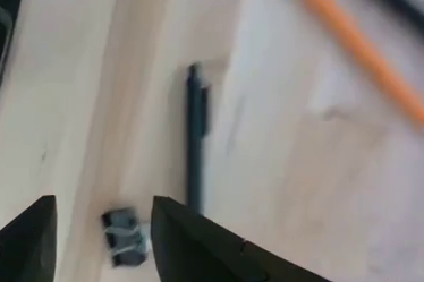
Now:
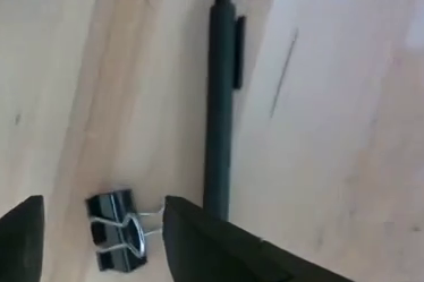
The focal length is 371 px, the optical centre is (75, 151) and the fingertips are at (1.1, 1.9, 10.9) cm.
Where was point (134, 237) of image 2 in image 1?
[138, 240]
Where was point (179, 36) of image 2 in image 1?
[164, 98]
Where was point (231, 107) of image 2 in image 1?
[202, 147]
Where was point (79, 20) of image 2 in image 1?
[90, 83]
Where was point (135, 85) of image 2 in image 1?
[134, 131]
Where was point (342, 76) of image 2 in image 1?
[272, 128]
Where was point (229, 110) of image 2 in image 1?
[200, 149]
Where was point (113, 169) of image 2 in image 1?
[120, 191]
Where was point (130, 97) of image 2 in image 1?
[131, 140]
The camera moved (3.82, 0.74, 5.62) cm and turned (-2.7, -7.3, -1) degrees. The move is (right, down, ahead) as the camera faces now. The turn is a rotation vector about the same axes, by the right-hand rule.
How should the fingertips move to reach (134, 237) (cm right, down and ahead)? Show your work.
In image 1: (138, 240)
Lens distortion: small
Corrected for the turn = (138, 240) rotated by (2.7, 7.3, 1) degrees = (186, 226)
Disparity in x = 186 − 134 = 52 px
Pixels from centre = 186 − 75 = 111 px
Depth = (focal length × move right − pixels from centre × move ahead) / disparity = (371 × 3.82 − 111 × 5.62) / 52 = (1417.22 − 623.82) / 52 = 793.4 / 52 = 15.3 cm
Right of the camera = (x − centre x) × depth / focal length = (134 − 75) × 15.3 / 371 = 2.4 cm
Down from the camera = (y − centre y) × depth / focal length = (237 − 151) × 15.3 / 371 = 3.5 cm
Offset = (right, down, depth) − fingertips = (2.4, 3.5, 15.3) − (1.1, 1.9, 10.9) = (1.3, 1.6, 4.4) cm
Would the fingertips close on that exact spot? no
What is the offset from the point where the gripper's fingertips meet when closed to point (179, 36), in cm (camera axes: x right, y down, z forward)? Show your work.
In image 1: (164, 98)
Lens distortion: small
Corrected for the turn = (164, 98) rotated by (2.7, 7.3, 1) degrees = (218, 80)
Disparity in y = 80 − 36 = 44 px
Pixels from centre = 80 − 151 = -71 px
Depth = (focal length × move down − pixels from centre × move ahead) / disparity = (371 × 0.74 − (-71) × 5.62) / 44 = (274.54 − (-399.02)) / 44 = 673.56 / 44 = 15.3 cm
Right of the camera = (x − centre x) × depth / focal length = (179 − 75) × 15.3 / 371 = 4.3 cm
Down from the camera = (y − centre y) × depth / focal length = (36 − 151) × 15.3 / 371 = -4.7 cm
Offset = (right, down, depth) − fingertips = (4.3, -4.7, 15.3) − (1.1, 1.9, 10.9) = (3.2, -6.6, 4.4) cm
Would the fingertips close on that exact spot? no
